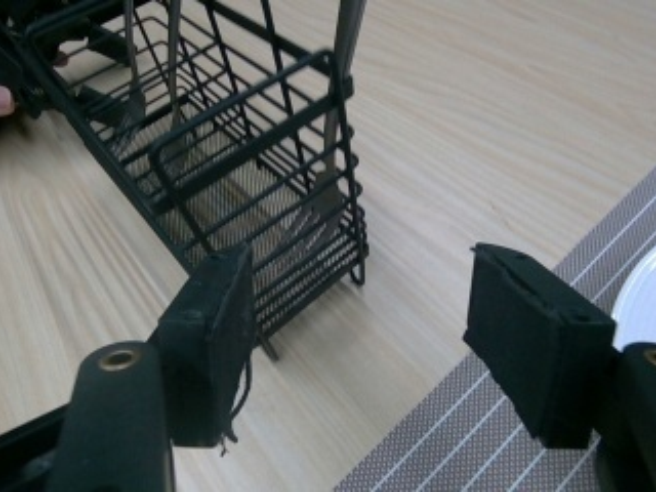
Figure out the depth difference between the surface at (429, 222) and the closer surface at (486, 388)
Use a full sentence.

The surface at (429, 222) is farther from the camera than the surface at (486, 388) by 61 millimetres.

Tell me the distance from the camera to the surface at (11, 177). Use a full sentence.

The z-distance from the camera to the surface at (11, 177) is 352 millimetres.

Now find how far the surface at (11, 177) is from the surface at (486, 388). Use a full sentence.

From the surface at (486, 388) to the surface at (11, 177) it is 379 millimetres.

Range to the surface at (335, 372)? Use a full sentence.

The camera is separated from the surface at (335, 372) by 228 millimetres.

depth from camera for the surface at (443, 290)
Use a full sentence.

As far as I can tell, the surface at (443, 290) is 247 millimetres from the camera.

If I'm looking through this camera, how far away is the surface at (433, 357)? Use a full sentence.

The surface at (433, 357) has a depth from the camera of 226 millimetres.

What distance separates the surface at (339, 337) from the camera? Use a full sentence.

From the lens, the surface at (339, 337) is about 239 millimetres away.

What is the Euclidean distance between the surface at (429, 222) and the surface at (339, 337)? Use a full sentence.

The straight-line distance between the surface at (429, 222) and the surface at (339, 337) is 92 millimetres.

